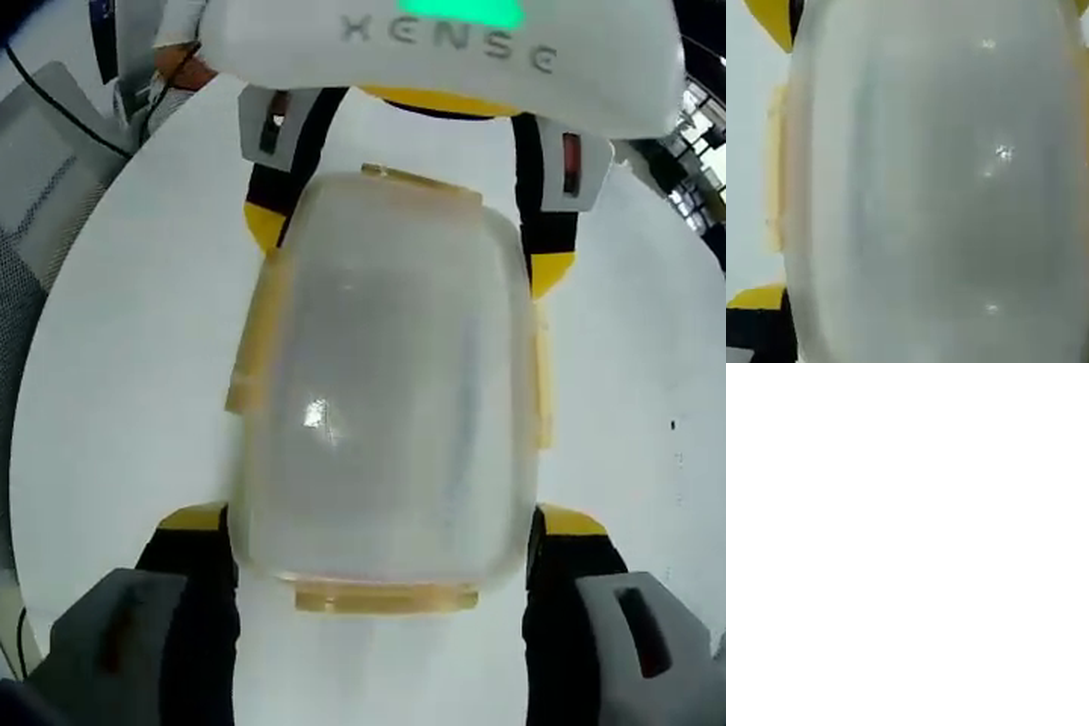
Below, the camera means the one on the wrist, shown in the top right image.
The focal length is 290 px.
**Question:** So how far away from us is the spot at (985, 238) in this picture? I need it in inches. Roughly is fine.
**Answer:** 5

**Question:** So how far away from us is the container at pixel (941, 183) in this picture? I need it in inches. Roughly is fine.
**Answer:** 5

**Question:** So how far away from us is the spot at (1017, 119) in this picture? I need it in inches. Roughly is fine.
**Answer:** 4

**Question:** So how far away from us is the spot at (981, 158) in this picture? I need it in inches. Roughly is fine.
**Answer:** 5

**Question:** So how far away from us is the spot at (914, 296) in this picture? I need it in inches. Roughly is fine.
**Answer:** 5

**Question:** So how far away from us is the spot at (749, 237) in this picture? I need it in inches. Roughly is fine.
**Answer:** 8

